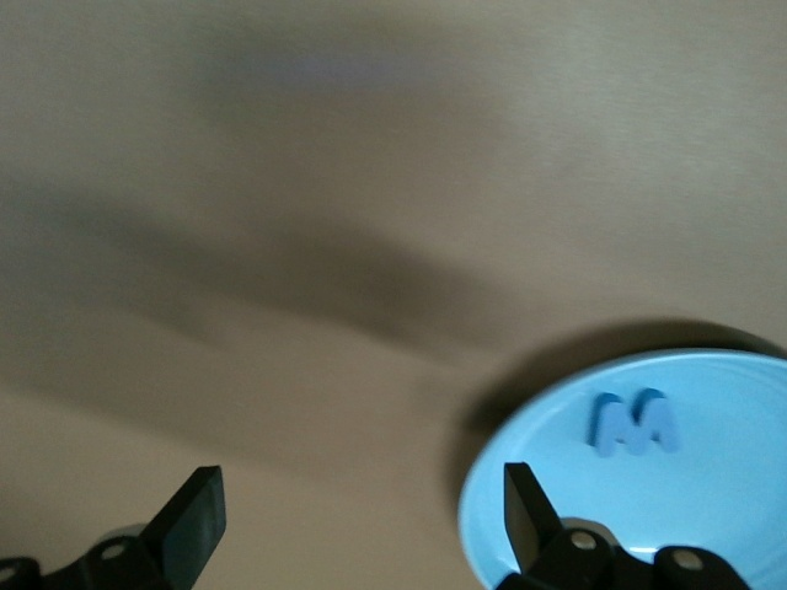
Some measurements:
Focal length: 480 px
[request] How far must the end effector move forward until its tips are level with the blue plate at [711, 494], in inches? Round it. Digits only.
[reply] 3
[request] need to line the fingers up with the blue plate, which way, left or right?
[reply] right
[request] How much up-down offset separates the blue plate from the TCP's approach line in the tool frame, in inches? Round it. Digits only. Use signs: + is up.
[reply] -2
